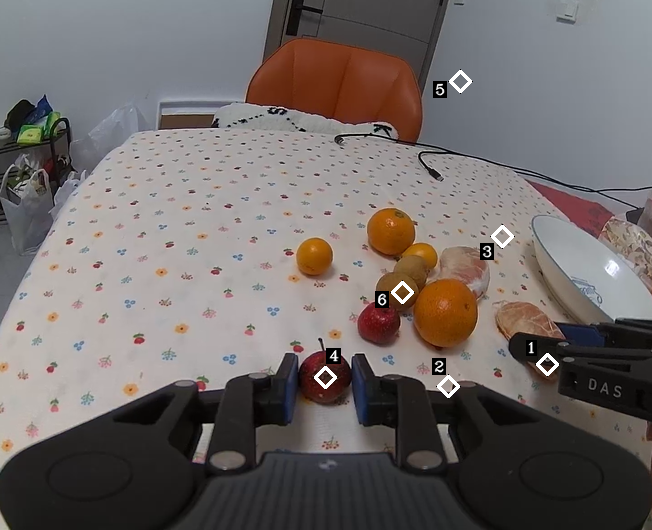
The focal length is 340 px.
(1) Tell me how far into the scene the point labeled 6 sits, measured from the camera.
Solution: 20.7 centimeters
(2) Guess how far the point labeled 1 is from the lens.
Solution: 17.0 centimeters
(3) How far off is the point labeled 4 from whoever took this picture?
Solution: 14.2 centimeters
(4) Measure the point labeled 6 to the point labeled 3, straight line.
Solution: 22.0 centimeters
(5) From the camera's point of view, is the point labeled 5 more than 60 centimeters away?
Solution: yes
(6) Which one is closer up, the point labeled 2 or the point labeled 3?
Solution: the point labeled 2
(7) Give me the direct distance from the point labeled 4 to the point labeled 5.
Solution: 169.0 centimeters
